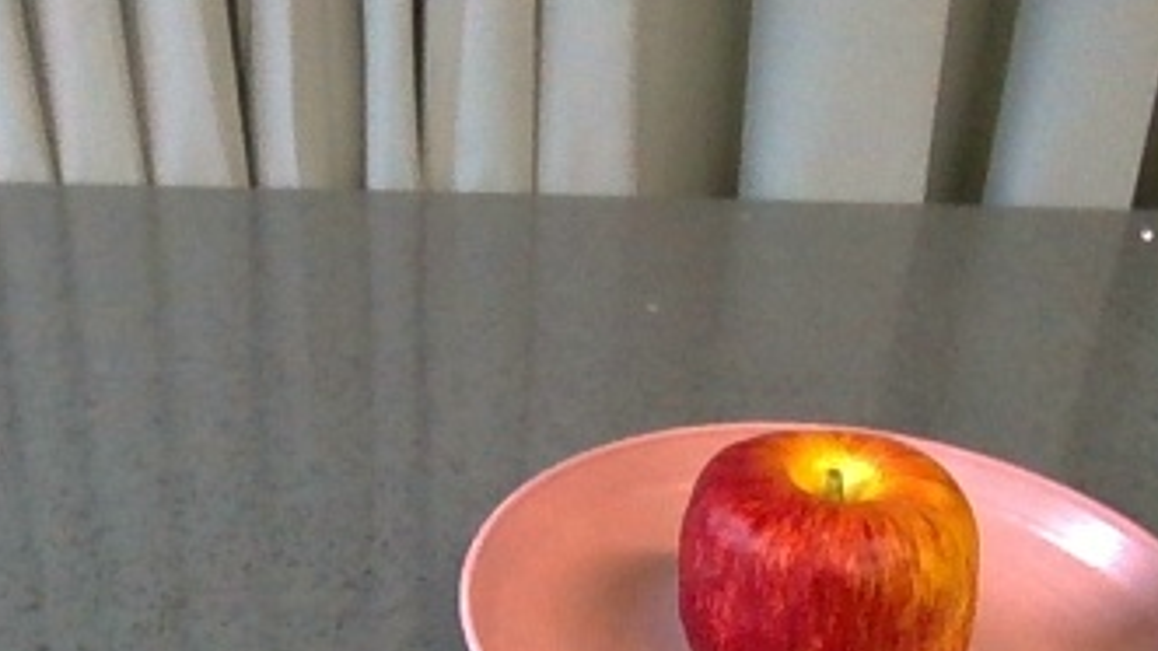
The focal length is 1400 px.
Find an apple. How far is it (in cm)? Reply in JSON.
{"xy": [827, 544], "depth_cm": 30.2}
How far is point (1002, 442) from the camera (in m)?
0.49
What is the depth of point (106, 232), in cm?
67.0
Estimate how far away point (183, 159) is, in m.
0.72
